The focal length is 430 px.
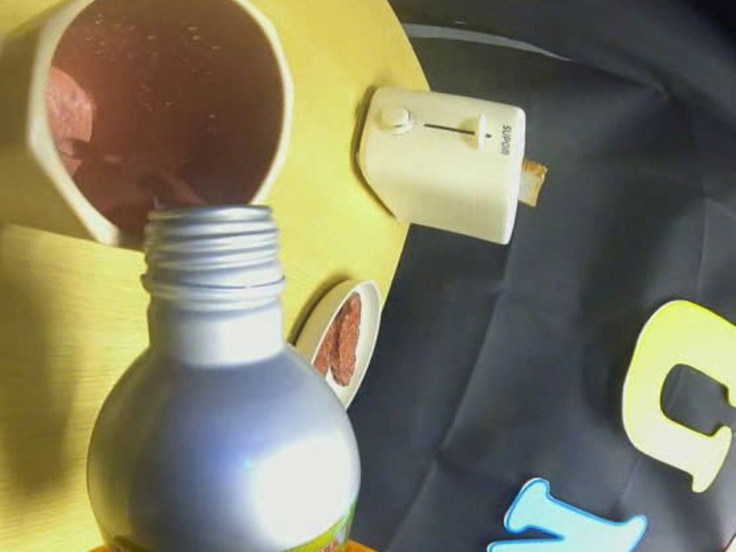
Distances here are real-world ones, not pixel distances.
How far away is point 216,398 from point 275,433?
0.043 ft

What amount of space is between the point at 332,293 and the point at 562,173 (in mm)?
595

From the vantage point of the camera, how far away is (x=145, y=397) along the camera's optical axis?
0.232 ft

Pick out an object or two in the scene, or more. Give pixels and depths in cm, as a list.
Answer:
- silver metal bottle (222,433): 6.8 cm
- cream faceted cup (9,142): 7.8 cm
- knob (397,121): 44.3 cm

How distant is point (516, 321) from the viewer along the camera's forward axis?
70.8 centimetres

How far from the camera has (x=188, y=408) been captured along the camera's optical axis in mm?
69

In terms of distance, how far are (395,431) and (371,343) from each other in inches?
8.30

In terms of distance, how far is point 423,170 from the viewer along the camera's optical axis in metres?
0.431

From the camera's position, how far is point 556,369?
2.184 ft

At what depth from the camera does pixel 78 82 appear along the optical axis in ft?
0.511

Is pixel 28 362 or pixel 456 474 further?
pixel 456 474

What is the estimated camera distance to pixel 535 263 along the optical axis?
735mm

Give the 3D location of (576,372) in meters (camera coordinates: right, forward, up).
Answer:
(0.358, 0.656, -0.153)

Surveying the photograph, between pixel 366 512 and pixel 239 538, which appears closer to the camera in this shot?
pixel 239 538

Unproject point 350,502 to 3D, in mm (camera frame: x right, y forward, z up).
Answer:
(-1, 86, -57)

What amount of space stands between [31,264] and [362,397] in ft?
2.061

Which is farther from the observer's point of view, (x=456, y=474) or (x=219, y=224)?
(x=456, y=474)

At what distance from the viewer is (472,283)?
74.8 cm
